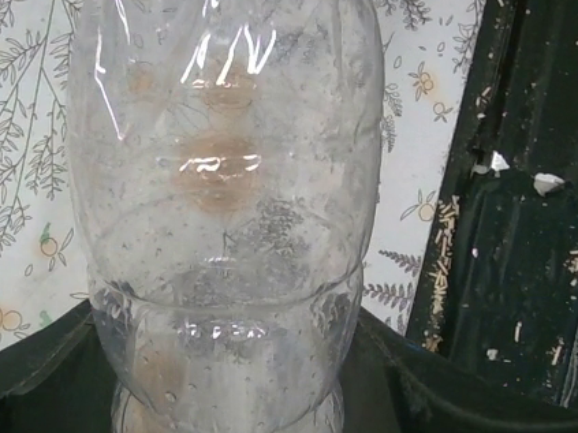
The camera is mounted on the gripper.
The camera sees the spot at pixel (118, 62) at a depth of 80 mm.
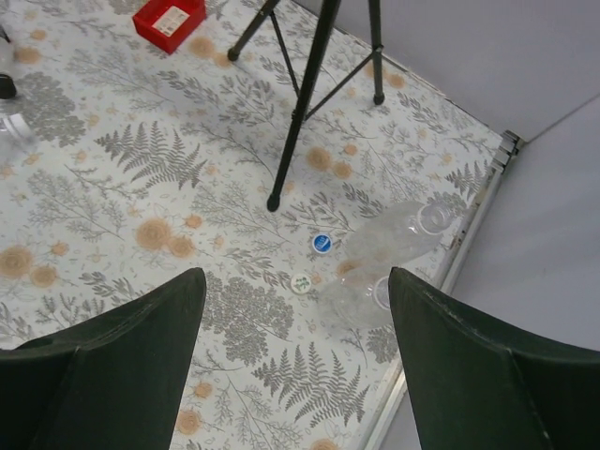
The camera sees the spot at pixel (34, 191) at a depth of 488 mm.
